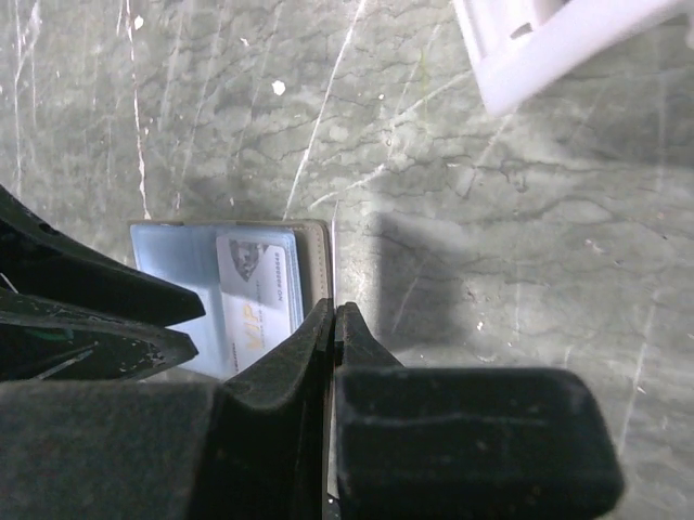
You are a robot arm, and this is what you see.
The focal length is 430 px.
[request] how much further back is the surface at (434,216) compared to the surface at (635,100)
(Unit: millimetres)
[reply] 45 millimeters
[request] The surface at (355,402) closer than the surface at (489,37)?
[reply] Yes
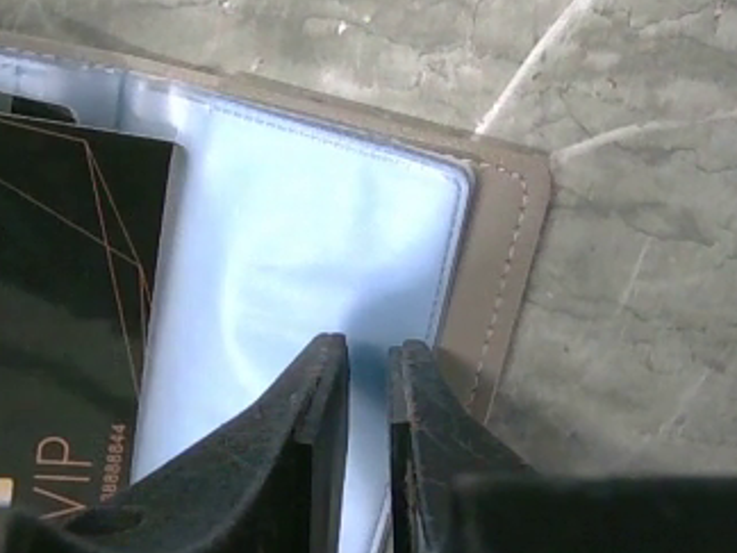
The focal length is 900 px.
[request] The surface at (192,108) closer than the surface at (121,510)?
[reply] No
